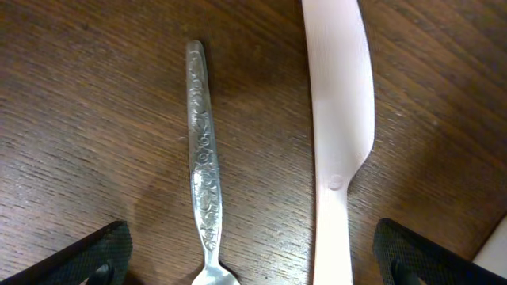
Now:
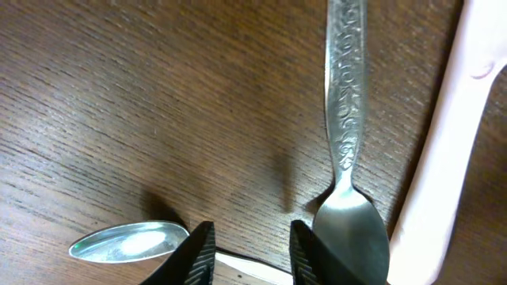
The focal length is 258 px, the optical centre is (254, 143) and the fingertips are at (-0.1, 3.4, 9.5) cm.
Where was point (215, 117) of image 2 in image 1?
[150, 228]
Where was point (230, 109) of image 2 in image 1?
[162, 221]
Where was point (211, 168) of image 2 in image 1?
[151, 267]
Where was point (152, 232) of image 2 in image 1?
out of view
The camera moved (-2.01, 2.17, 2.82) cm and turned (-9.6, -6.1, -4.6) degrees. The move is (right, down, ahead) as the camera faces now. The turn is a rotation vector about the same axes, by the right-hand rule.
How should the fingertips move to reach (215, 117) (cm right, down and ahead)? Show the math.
Match in image 1: (150, 228)
Lens distortion: small
With the camera's turn undone = (150, 228) rotated by (9.6, 6.1, 4.6) degrees = (180, 173)
Parallax in y = 173 - 117 = 56 px
Pixels from centre = 173 - 143 = 30 px
Depth = (focal length * move down - pixels from centre * move ahead) / parallax = (258 * 2.17 - 30 * 2.82) / 56 = (559.86 - 84.6) / 56 = 475.26 / 56 = 8.5 cm
Right of the camera = (x - centre x) * depth / focal length = (215 - 254) * 8.5 / 258 = -1.3 cm
Down from the camera = (y - centre y) * depth / focal length = (117 - 143) * 8.5 / 258 = -0.9 cm
From the fingertips = (right, down, depth) - fingertips = (-1.3, -0.9, 8.5) - (-0.1, 3.4, 9.5) = (-1.2, -4.3, -1.0) cm
Is that point where the fingertips would close? no
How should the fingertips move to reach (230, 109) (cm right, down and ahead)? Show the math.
Match in image 1: (162, 221)
Lens distortion: small
With the camera's turn undone = (162, 221) rotated by (9.6, 6.1, 4.6) degrees = (191, 168)
Parallax in y = 168 - 109 = 59 px
Pixels from centre = 168 - 143 = 25 px
Depth = (focal length * move down - pixels from centre * move ahead) / parallax = (258 * 2.17 - 25 * 2.82) / 59 = (559.86 - 70.5) / 59 = 489.36 / 59 = 8.3 cm
Right of the camera = (x - centre x) * depth / focal length = (230 - 254) * 8.3 / 258 = -0.8 cm
Down from the camera = (y - centre y) * depth / focal length = (109 - 143) * 8.3 / 258 = -1.1 cm
From the fingertips = (right, down, depth) - fingertips = (-0.8, -1.1, 8.3) - (-0.1, 3.4, 9.5) = (-0.7, -4.5, -1.2) cm
Is that point where the fingertips would close? no
